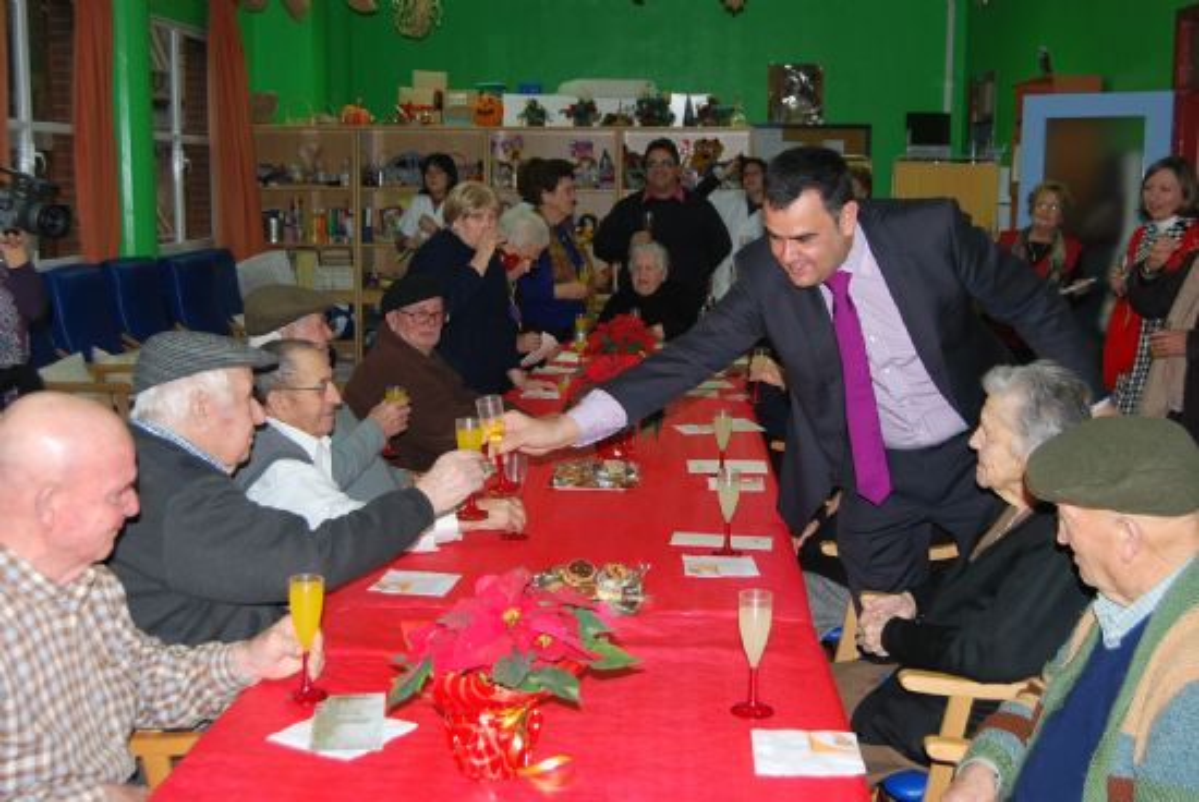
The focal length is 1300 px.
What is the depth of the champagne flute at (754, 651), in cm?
210.9
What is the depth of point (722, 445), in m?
3.89
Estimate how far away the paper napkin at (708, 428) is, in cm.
473.0
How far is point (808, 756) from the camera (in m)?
1.95
